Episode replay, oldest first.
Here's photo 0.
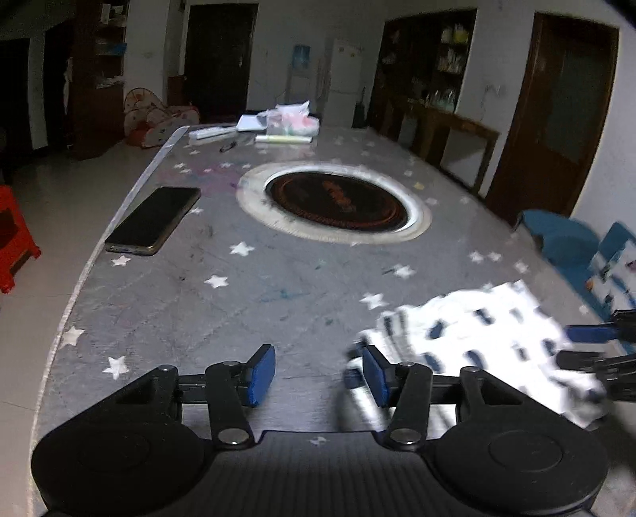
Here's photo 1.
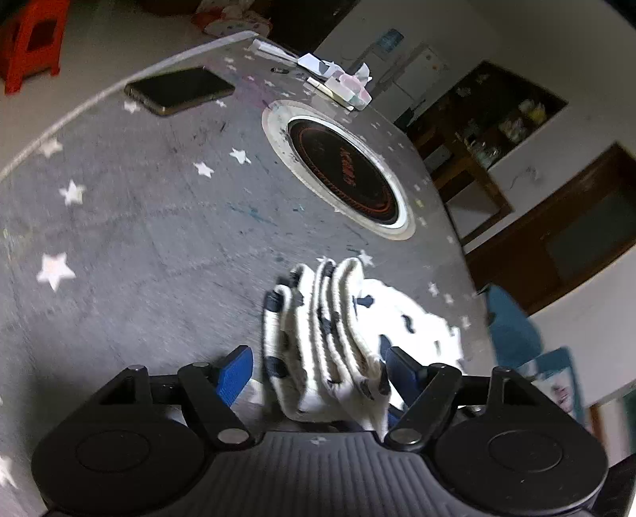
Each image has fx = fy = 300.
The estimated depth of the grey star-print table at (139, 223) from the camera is 18 cm.
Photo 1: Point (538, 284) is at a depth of 192 cm.
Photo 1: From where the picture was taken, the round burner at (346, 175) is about 44 cm away.
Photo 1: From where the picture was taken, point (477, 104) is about 318 cm away.
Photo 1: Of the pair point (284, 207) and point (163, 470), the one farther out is point (284, 207).
